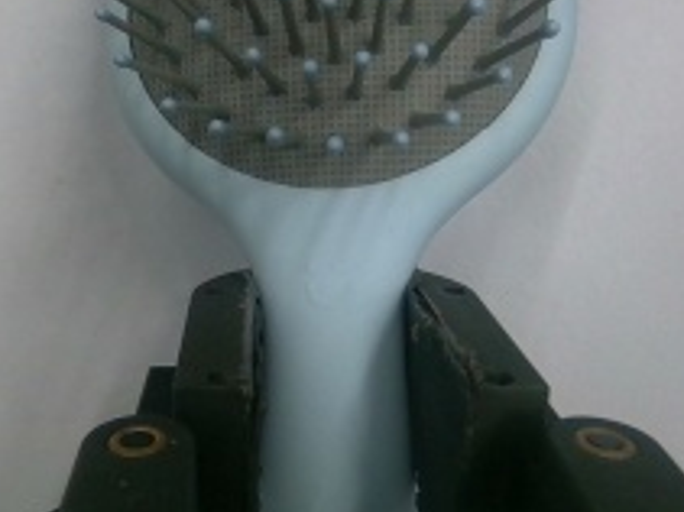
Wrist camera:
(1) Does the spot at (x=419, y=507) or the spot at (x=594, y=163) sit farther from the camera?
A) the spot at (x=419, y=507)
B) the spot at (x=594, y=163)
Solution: B
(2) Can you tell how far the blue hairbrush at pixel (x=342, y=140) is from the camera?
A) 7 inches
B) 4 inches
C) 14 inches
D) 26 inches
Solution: B
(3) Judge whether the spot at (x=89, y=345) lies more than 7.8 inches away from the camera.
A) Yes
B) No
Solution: B
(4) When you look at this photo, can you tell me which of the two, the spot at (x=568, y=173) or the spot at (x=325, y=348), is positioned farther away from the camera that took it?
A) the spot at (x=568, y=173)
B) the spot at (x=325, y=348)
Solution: A
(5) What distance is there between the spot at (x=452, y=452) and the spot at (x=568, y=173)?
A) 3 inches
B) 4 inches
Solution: A
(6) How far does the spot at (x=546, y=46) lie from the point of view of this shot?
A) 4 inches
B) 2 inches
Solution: A
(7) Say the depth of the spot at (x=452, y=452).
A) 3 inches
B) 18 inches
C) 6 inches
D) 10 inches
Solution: A
